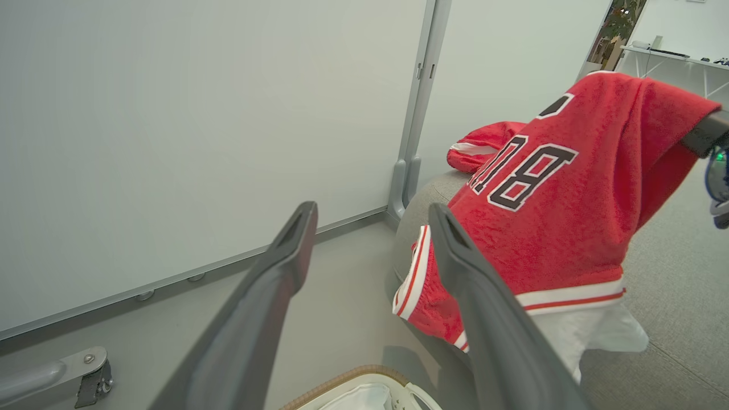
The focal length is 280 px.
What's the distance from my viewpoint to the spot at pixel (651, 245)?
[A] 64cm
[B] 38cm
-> B
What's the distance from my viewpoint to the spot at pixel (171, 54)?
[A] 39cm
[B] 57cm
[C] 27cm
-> A
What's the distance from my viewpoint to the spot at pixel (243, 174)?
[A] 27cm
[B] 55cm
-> B
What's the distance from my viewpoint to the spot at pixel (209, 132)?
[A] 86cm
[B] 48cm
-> B
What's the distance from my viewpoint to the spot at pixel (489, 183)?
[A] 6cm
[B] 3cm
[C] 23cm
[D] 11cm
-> C
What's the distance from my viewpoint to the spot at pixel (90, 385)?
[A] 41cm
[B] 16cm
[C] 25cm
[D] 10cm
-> A
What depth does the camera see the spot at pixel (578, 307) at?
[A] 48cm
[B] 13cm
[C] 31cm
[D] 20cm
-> D
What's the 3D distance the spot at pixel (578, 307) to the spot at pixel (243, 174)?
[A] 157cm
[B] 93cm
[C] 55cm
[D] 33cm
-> C
